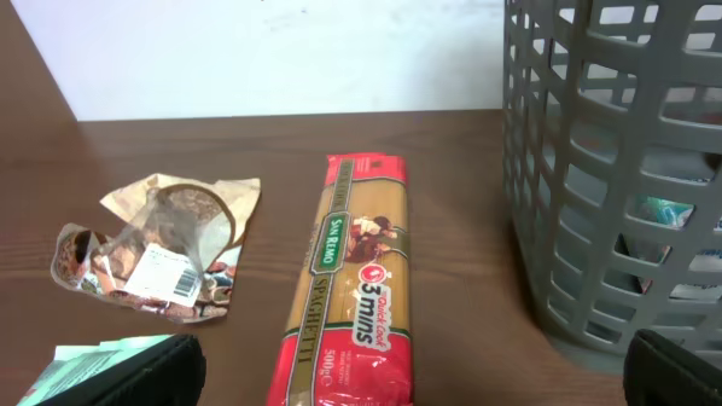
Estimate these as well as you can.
gripper has to go right for the white label seen at (x=164, y=279)?
[1] Yes
[2] No
=> [2] No
Robot self-check: advance 12 centimetres in gripper direction; still short of the white label seen at (x=164, y=279)?
[1] No
[2] Yes
=> [2] Yes
